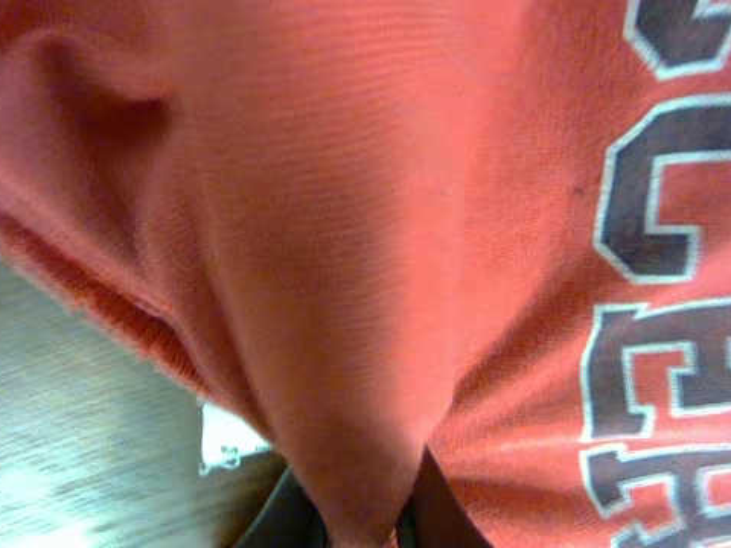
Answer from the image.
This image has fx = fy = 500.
what is distance of the point at column 523, row 410 to the camera
1: 0.057 m
2: 0.119 m
Answer:
2
what is distance of the point at column 654, row 200 to the camera
1: 0.048 m
2: 0.105 m
3: 0.071 m
Answer:
2
what is distance of the point at column 319, row 320 to the camera
1: 0.078 m
2: 0.038 m
3: 0.318 m
4: 0.157 m
Answer:
1
